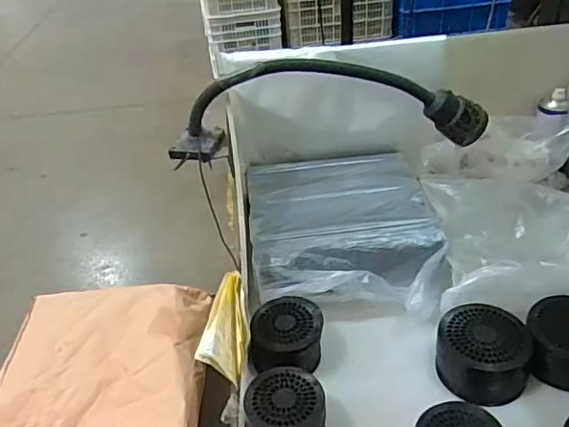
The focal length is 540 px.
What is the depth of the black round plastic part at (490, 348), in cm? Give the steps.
Edge pixels: (485, 303), (485, 406)
Real size ≈ 14.3 cm
Apparent size = 406 - 303 = 103 px
Depth = focal length · real size / apparent size = 540 · 14.3 / 103 = 75.0 cm
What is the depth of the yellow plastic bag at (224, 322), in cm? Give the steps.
Edge pixels: (238, 272), (213, 368)
Real size ≈ 13.8 cm
Apparent size = √((238 - 213)² + (368 - 272)²) = 99 px
Depth = focal length · real size / apparent size = 540 · 13.8 / 99 = 75.3 cm
